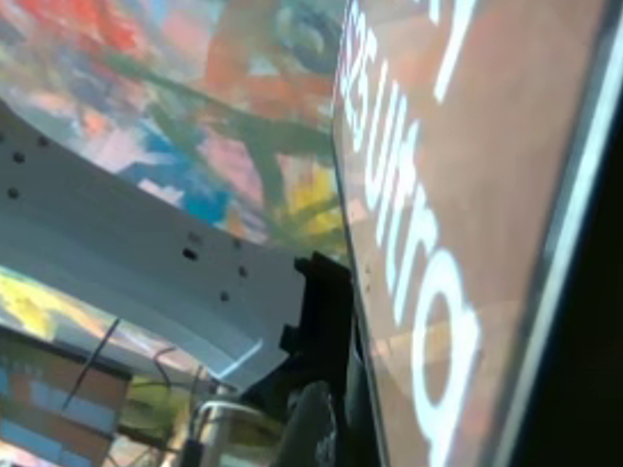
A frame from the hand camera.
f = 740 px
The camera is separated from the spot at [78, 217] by 336 mm.
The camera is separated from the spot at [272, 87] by 1074 mm.
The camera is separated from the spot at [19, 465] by 3266 mm.
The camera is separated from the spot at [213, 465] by 1531 mm.
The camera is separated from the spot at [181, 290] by 352 mm.
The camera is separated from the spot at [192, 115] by 1163 mm.
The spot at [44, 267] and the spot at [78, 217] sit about 27 mm from each other.
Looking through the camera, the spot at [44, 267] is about 337 mm away.
